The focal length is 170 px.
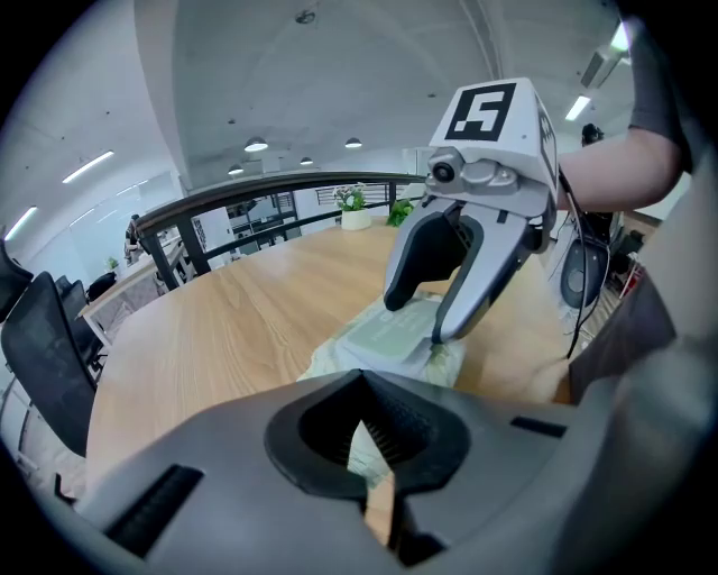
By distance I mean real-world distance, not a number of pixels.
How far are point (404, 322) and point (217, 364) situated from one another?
0.246 m

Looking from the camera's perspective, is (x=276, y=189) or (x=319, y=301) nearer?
(x=319, y=301)

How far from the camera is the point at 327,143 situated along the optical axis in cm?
468.5

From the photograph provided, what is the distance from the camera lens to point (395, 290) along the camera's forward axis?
5.84 inches

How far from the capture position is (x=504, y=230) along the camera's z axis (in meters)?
0.086

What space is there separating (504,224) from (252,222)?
277.36 inches

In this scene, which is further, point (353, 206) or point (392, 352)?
point (353, 206)

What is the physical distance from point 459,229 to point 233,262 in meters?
0.628

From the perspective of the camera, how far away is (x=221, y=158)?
362.3cm

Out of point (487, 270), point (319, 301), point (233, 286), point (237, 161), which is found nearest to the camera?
point (487, 270)

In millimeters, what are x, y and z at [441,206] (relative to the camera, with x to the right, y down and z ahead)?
(73, -71, 131)

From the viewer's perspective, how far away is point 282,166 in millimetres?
5084

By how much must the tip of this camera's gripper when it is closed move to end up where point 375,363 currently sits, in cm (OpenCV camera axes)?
(0.4, 0.0, 0.2)

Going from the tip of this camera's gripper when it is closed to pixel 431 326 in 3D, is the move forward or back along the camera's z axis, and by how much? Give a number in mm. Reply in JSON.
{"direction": "forward", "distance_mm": 20}

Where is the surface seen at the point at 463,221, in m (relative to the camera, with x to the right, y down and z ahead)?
(0.079, -0.049, 0.111)

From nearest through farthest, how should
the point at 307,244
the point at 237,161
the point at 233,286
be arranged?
the point at 233,286, the point at 307,244, the point at 237,161

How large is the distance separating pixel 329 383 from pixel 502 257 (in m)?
0.125

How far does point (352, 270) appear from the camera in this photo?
37.4 centimetres

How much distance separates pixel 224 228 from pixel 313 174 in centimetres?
655.4

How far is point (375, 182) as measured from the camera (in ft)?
3.614

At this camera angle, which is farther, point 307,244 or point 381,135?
point 381,135

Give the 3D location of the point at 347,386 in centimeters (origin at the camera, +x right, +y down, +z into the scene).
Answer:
(-0.6, 5.6, 8.7)

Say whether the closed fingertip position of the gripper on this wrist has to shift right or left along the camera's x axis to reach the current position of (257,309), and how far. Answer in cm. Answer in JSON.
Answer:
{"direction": "left", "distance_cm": 18.9}

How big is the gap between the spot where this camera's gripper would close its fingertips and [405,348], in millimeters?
28

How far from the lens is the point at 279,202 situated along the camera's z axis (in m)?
5.450

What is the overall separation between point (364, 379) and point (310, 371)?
5.4 cm

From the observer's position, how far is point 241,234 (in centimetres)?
547.8
